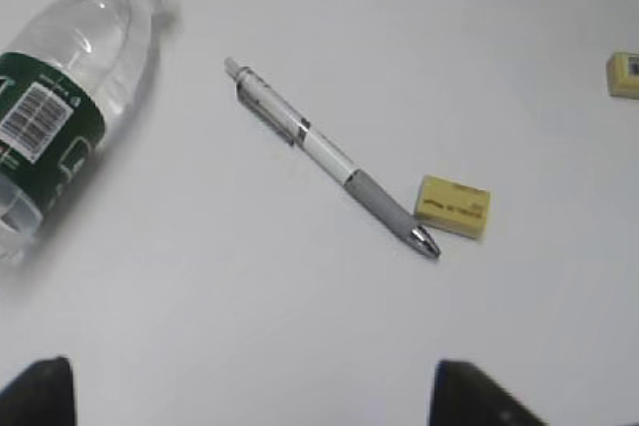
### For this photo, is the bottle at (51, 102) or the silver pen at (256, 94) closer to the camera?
The bottle.

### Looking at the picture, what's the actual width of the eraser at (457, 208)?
About 32 millimeters.

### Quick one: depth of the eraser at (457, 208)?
About 368 millimeters.

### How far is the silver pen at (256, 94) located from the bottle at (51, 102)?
About 111 millimeters.

